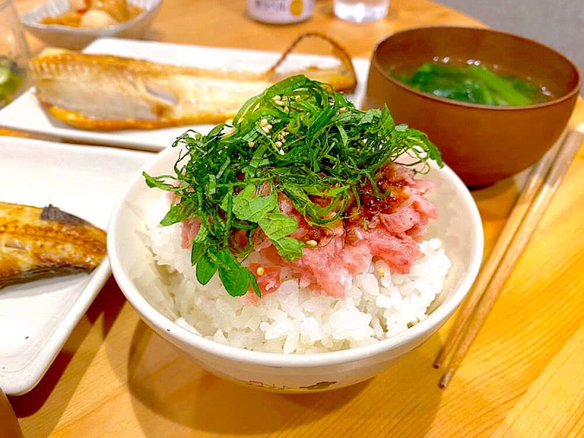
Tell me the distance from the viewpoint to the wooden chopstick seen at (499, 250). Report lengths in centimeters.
28.2 centimeters.
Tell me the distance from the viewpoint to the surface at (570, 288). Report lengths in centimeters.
27.7 centimeters.
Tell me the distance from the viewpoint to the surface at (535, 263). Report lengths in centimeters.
28.8 centimeters.
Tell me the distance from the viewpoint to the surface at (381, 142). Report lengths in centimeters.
23.5 centimeters.
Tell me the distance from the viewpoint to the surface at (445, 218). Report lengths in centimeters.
25.5 centimeters.
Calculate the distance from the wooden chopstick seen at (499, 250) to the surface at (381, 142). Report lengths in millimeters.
79 millimeters.
